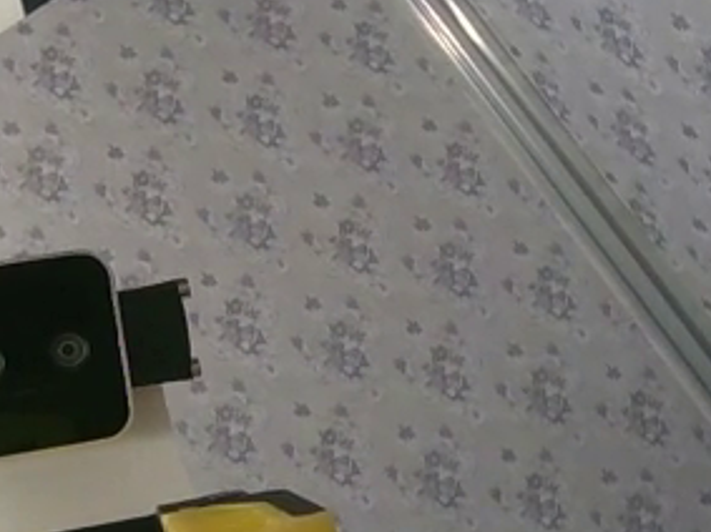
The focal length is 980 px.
**Question:** which is deeper the spot at (61, 267) or the spot at (330, 99)
[a] the spot at (330, 99) [b] the spot at (61, 267)
**Answer:** a

**Question:** What's the depth of the spot at (295, 319) in this frame?
[a] 1444 mm [b] 805 mm [c] 2591 mm [d] 4648 mm
**Answer:** b

**Question:** In the actual world, the spot at (139, 242) is how far from the spot at (330, 99)?
[a] 205 mm [b] 445 mm [c] 94 mm
**Answer:** a

**Question:** depth from camera for the spot at (634, 302)
[a] 861 mm [b] 1262 mm
**Answer:** a

**Question:** Checking: how far is the spot at (574, 237) from my camera right now?
[a] 570 mm [b] 869 mm
**Answer:** b

